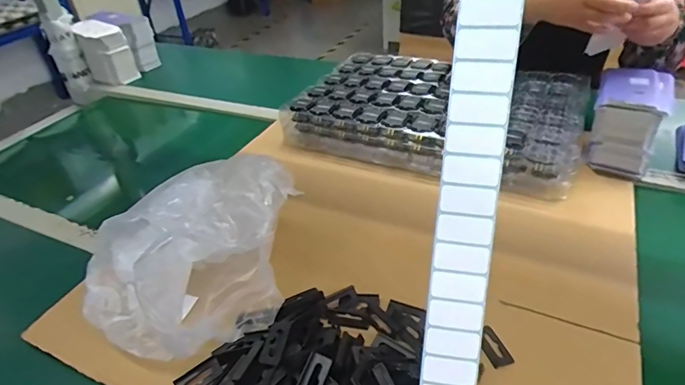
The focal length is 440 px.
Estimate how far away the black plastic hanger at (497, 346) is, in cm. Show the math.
Edge pixels: (484, 326), (510, 364)
Real size ≈ 4.8 cm
Apparent size = √((510 − 484)² + (364 − 326)²) = 46 px
Depth = focal length × real size ÷ apparent size = 440 × 4.8 ÷ 46 = 45.9 cm
